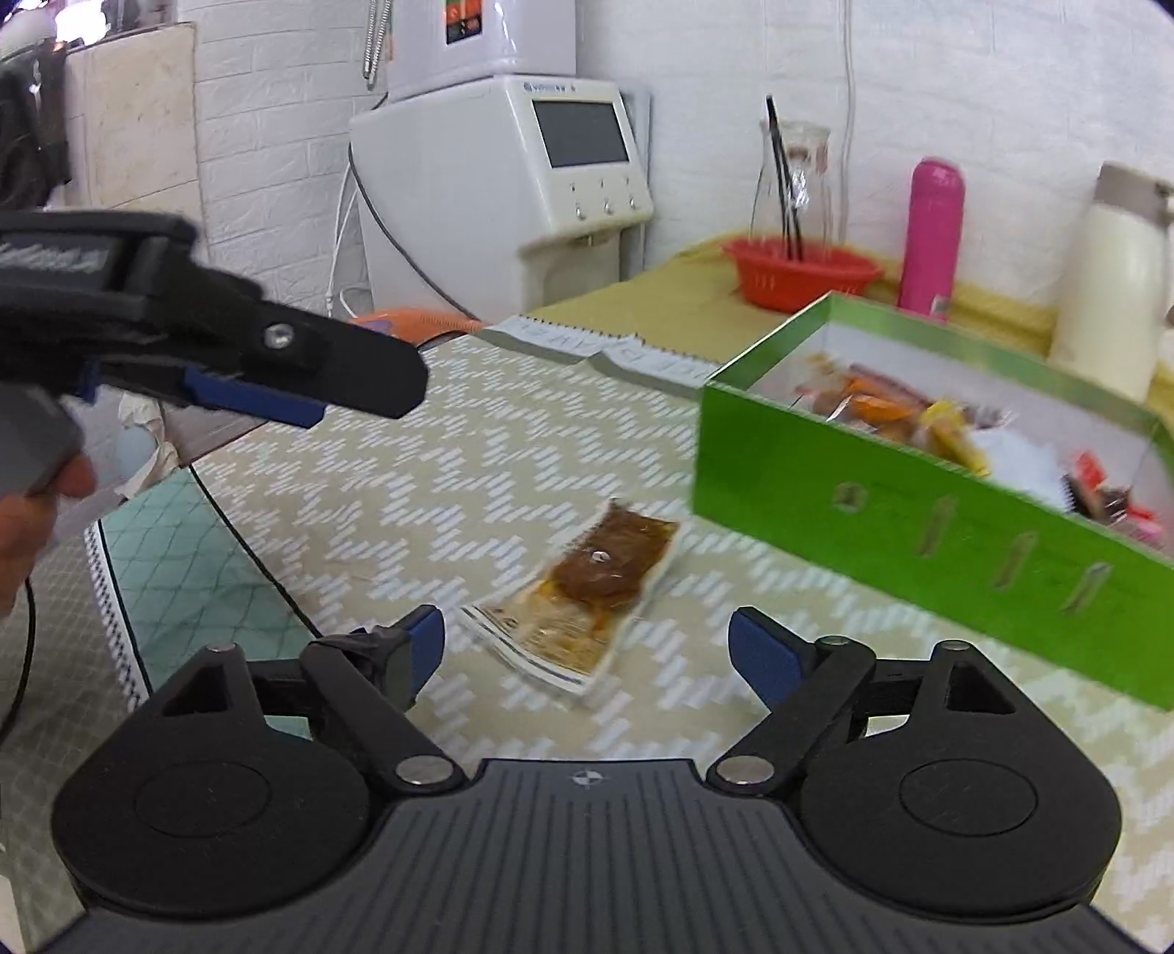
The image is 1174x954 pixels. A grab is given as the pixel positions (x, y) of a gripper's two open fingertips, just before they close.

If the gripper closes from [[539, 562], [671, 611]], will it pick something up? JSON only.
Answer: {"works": true}

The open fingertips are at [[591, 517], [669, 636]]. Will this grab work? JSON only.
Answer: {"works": true}

